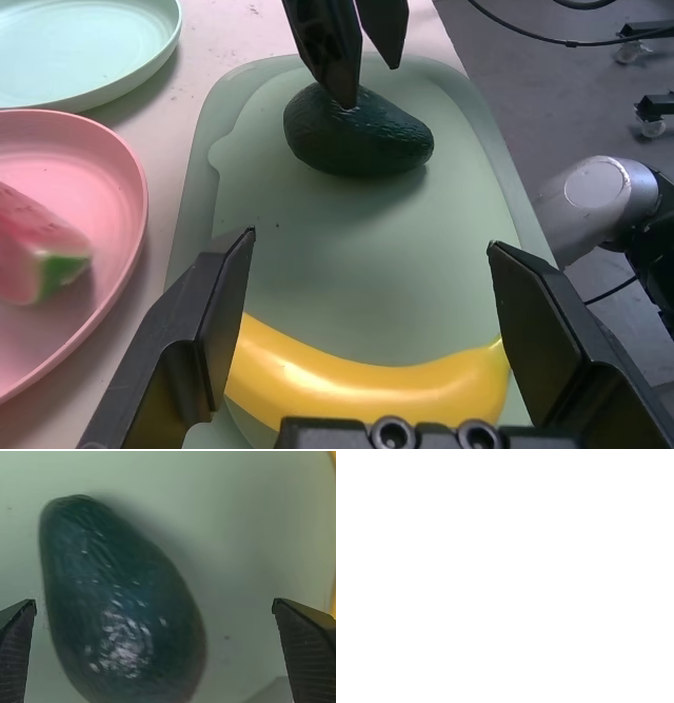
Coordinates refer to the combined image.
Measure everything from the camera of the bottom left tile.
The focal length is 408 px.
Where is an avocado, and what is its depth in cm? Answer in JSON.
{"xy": [121, 615], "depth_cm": 14.1}
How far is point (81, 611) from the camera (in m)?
0.146
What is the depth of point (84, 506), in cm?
15.8
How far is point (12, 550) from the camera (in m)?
0.171
